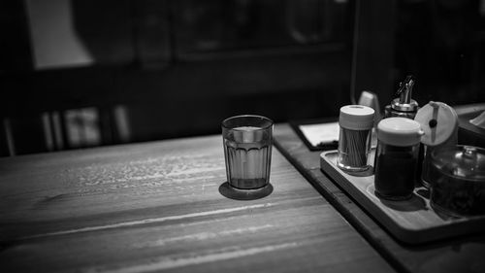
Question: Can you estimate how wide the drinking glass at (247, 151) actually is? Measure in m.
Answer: Around 0.064 metres across.

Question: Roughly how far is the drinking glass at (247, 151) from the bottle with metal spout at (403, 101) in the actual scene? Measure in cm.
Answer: It comes to 21.8 centimetres.

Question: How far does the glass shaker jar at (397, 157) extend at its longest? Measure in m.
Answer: It measures roughly 0.102 metres.

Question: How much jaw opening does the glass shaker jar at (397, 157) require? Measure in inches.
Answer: About 2.0 inches across.

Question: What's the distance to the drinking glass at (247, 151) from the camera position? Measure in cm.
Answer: The depth is 99.3 centimetres.

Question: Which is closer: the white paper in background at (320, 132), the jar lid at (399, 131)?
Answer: The jar lid is in front.

